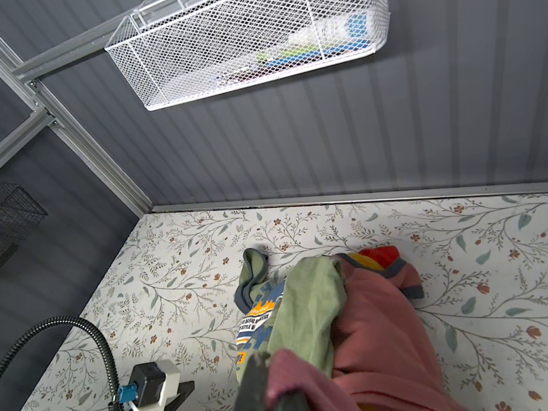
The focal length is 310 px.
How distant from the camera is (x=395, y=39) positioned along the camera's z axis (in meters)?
0.456

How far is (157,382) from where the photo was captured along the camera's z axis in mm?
351

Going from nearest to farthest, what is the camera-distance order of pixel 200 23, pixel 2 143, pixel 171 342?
pixel 200 23, pixel 171 342, pixel 2 143

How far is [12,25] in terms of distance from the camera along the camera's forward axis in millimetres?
642

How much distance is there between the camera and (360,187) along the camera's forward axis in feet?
2.324

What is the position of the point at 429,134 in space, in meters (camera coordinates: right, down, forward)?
(0.276, -0.120, 0.559)

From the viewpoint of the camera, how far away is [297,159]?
0.700 metres

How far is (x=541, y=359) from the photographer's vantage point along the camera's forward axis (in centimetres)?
41.0

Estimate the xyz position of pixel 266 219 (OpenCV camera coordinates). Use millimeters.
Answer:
(-20, 30, 762)

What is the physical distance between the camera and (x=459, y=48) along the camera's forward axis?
443mm

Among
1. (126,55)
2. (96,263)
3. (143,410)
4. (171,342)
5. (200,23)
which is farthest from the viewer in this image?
(96,263)

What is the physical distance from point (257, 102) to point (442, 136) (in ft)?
1.131

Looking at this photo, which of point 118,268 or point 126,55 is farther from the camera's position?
point 118,268

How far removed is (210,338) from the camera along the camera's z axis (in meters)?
0.624

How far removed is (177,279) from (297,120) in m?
0.449

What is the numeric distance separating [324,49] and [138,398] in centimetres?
42.5

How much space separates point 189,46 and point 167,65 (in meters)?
0.048

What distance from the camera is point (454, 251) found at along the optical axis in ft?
1.753

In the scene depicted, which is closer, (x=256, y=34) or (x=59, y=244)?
(x=256, y=34)

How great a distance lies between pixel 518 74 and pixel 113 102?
78.2 centimetres

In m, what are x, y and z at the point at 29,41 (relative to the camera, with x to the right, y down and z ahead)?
(-0.529, -0.334, 0.661)

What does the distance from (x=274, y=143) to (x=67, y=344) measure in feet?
2.211

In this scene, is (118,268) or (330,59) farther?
(118,268)
